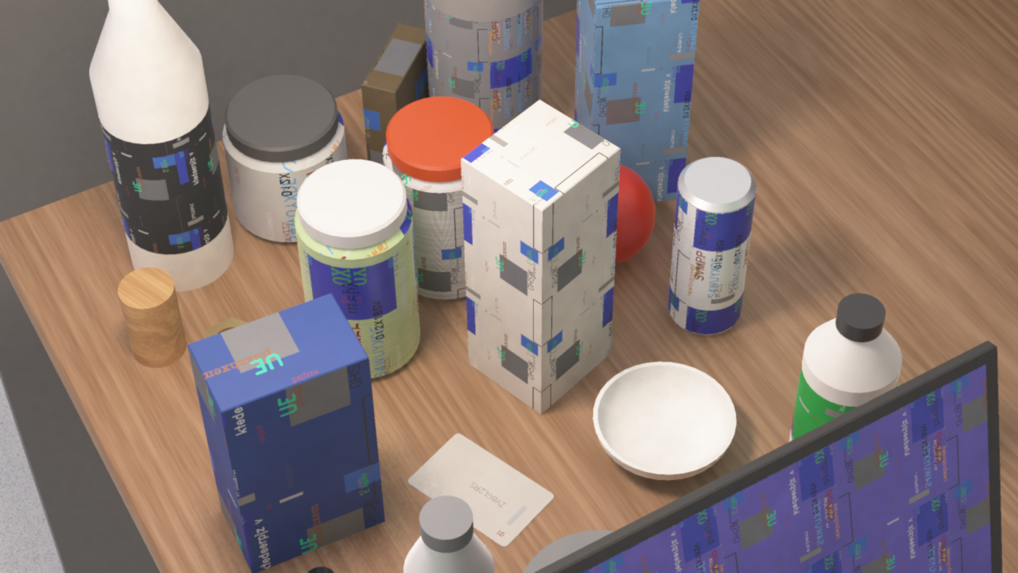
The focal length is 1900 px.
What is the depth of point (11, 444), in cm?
225.3
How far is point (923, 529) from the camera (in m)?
1.11
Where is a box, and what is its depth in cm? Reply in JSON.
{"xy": [539, 253], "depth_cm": 119.8}
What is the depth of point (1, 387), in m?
2.31
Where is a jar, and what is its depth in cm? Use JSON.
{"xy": [278, 148], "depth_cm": 135.8}
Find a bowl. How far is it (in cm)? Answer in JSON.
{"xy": [664, 420], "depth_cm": 130.9}
